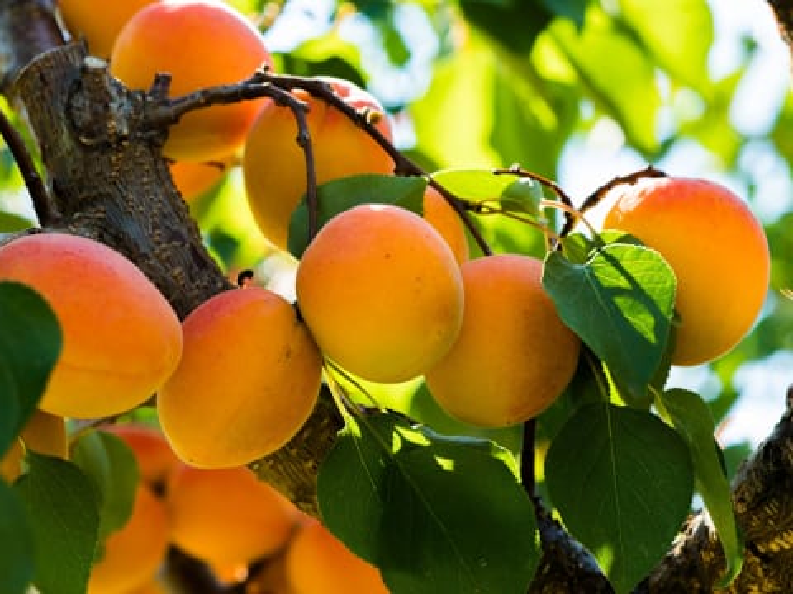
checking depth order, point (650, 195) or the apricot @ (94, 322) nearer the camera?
It's the apricot @ (94, 322).
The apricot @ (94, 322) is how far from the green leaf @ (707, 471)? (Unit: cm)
It comes to 17.8 cm.
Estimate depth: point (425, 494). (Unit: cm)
About 57.2 cm.
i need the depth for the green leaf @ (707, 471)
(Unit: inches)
Approximately 22.6 in.
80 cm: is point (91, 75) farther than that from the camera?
no
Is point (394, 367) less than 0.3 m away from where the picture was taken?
no
